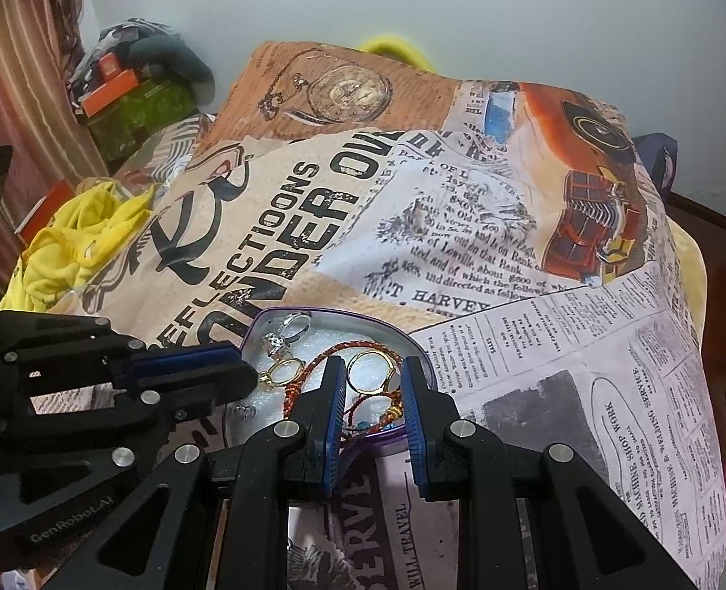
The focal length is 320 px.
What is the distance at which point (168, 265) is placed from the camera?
8.51 inches

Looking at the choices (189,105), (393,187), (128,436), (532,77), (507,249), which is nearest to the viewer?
(128,436)

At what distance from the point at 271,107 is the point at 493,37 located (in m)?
0.974

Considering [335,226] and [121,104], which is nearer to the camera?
[335,226]

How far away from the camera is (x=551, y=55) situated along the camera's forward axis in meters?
0.793

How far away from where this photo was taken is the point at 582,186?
1.001ft

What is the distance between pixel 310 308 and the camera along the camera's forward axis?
0.165 meters

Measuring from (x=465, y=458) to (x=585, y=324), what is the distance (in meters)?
0.152

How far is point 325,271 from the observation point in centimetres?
19.9

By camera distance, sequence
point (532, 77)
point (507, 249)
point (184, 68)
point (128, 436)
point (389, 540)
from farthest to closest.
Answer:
point (184, 68)
point (532, 77)
point (507, 249)
point (389, 540)
point (128, 436)

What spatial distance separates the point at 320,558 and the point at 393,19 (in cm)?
138.2

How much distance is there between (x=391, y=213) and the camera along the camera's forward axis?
0.733 ft

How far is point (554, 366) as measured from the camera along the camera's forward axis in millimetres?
153

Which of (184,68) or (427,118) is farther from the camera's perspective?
(184,68)

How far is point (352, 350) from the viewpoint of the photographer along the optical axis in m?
0.162

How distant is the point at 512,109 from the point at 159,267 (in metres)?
0.560

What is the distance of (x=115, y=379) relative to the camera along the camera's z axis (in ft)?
0.316

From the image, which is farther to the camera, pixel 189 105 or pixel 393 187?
pixel 189 105

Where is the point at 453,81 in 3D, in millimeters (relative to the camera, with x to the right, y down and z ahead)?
(189, -448, 554)

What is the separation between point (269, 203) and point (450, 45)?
1.149 metres

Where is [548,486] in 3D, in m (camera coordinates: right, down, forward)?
(0.042, 0.044, 0.056)

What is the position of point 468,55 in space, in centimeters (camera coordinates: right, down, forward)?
(39.2, -89.1, 92.2)

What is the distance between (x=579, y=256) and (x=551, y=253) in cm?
2.9
